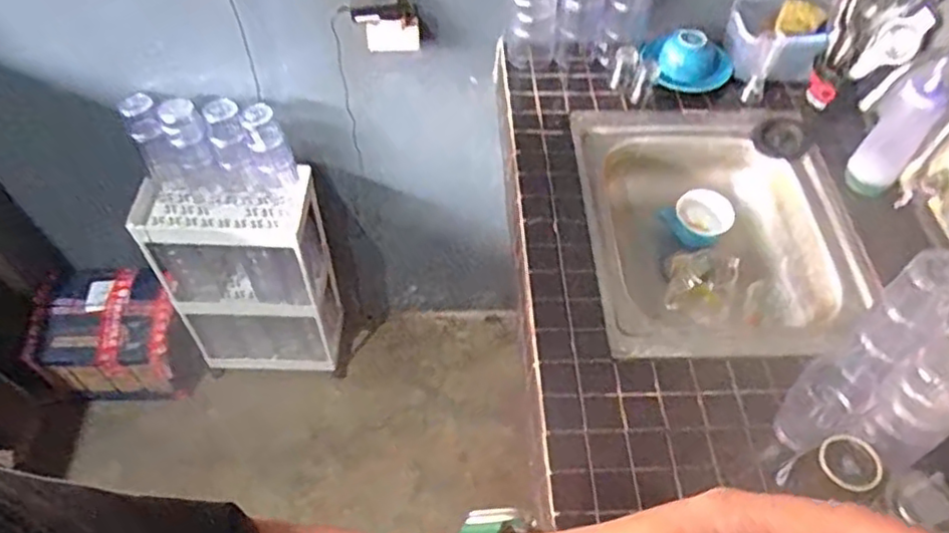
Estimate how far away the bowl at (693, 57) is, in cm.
116.4
